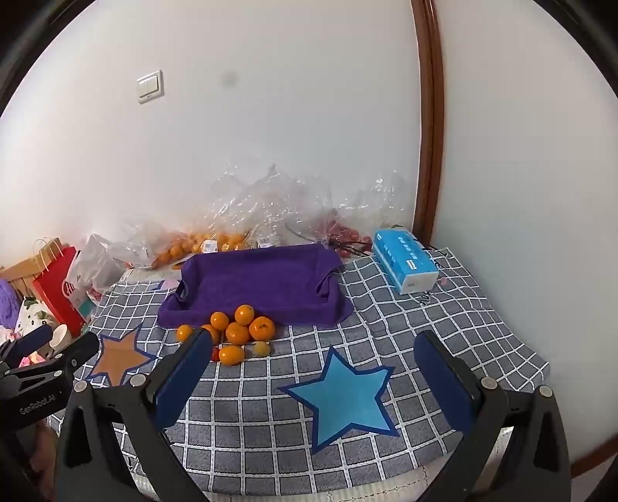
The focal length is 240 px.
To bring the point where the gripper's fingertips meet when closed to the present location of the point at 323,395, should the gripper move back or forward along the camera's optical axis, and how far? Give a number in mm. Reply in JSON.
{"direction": "forward", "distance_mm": 168}

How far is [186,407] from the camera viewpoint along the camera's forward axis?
26.7 centimetres

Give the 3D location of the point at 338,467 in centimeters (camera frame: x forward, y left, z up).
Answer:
(21.1, -3.1, -25.1)

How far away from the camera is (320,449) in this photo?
0.765ft

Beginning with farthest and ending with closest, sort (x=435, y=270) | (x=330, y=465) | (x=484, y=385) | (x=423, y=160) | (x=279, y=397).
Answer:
(x=423, y=160) → (x=435, y=270) → (x=279, y=397) → (x=330, y=465) → (x=484, y=385)

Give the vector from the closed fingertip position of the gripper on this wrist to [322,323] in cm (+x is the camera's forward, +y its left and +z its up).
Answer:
(27.8, -1.4, -6.9)

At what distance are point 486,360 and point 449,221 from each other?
438 mm

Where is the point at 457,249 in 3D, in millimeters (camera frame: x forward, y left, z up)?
(589, -408, 38)

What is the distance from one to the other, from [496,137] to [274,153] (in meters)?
0.563

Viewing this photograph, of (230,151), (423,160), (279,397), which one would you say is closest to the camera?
(279,397)

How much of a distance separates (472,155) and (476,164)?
2.8cm

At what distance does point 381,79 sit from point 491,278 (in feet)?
1.954

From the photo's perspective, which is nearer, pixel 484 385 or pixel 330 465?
pixel 484 385

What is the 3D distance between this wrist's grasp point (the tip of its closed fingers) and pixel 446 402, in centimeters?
7.9

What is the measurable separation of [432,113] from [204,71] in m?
0.641

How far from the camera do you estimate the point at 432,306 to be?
414 millimetres

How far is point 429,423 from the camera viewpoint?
24.0 cm

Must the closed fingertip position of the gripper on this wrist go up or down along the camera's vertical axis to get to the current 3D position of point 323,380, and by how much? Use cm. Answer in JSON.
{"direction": "down", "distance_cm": 13.5}

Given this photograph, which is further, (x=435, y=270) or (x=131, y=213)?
(x=131, y=213)

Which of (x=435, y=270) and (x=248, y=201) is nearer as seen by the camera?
(x=435, y=270)

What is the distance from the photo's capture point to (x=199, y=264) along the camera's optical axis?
546mm

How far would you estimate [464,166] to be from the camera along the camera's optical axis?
0.493 metres

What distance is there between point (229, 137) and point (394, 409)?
0.692m

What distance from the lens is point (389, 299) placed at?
44.2 centimetres

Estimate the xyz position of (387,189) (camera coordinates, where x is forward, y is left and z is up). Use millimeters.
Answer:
(585, -192, 193)

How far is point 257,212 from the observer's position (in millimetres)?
594

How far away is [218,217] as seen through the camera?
0.600 metres
